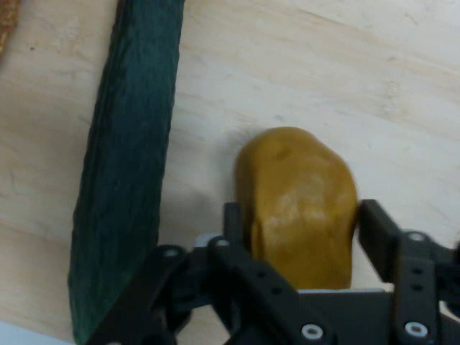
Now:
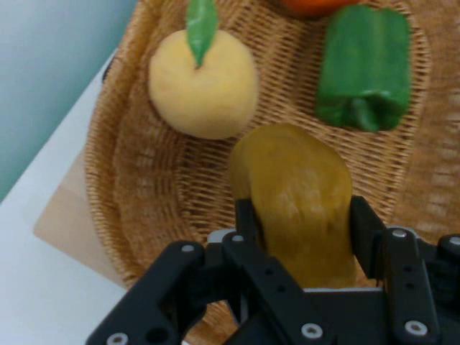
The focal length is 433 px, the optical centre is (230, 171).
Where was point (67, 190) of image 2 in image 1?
out of view
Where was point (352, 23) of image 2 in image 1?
out of view
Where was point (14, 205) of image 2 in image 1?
out of view
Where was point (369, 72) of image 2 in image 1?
out of view
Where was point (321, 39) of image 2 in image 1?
out of view
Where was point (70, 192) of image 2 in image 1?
out of view
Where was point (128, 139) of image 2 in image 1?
out of view
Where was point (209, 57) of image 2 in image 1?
out of view
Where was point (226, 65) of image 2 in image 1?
out of view
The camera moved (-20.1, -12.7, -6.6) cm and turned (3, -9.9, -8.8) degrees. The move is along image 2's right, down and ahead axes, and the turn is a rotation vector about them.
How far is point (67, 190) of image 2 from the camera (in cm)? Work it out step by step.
In image 1: out of view, so can't triangulate
Depth ~ 35.3 cm
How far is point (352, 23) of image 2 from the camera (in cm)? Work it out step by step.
In image 1: out of view, so can't triangulate
Depth ~ 30.5 cm
